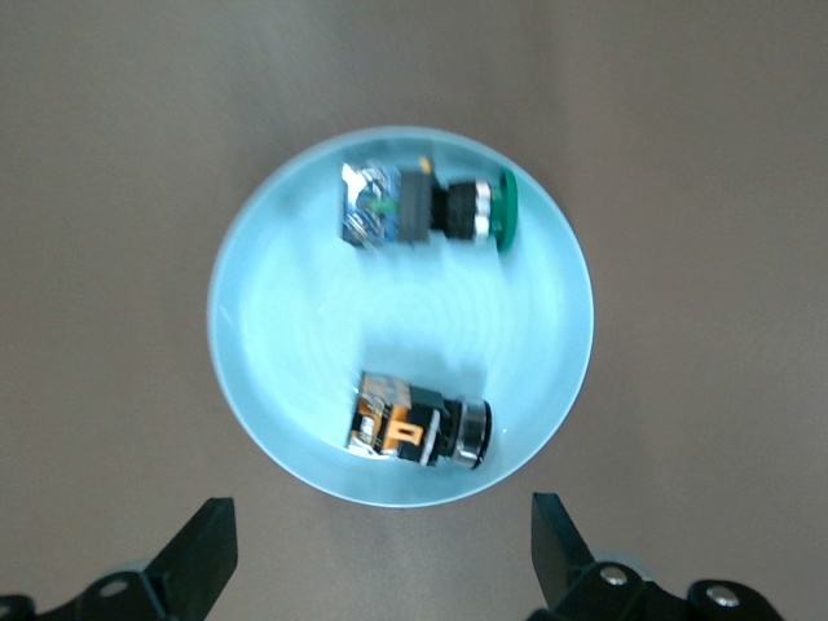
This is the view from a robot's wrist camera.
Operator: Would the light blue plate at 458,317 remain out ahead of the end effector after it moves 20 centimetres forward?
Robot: No
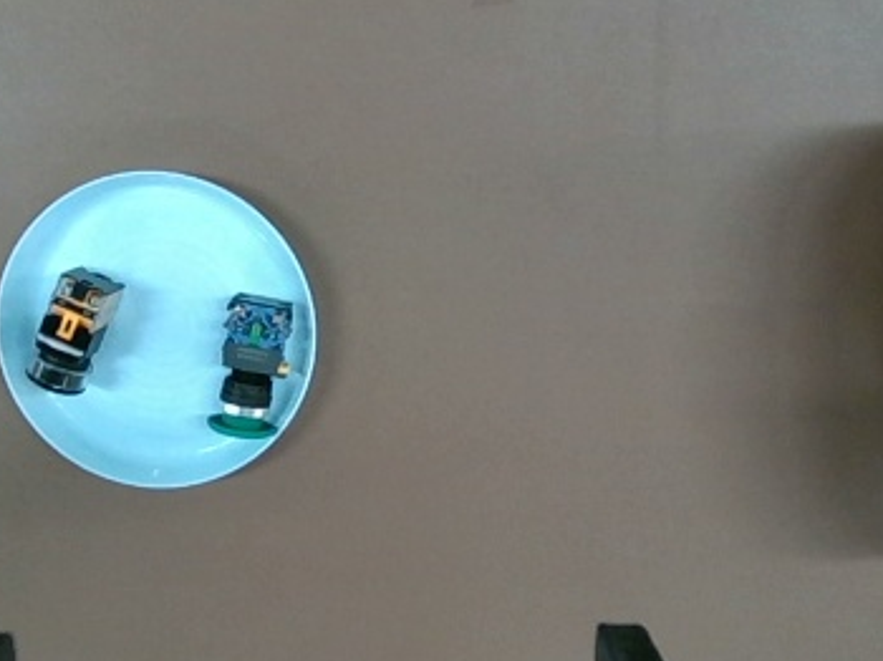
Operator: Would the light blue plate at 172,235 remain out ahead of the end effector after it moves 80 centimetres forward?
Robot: No
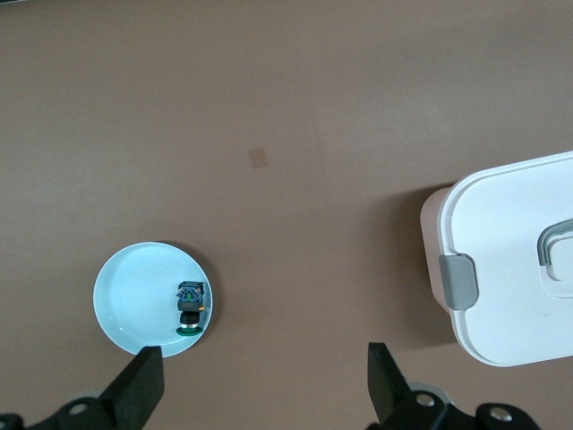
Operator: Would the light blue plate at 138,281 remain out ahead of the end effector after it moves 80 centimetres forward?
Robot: No
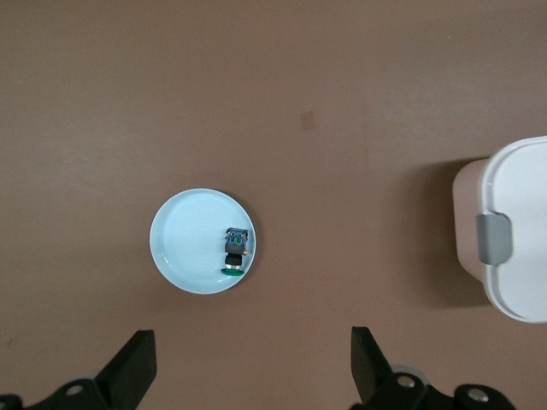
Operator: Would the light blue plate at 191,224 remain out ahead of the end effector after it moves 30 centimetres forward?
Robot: Yes
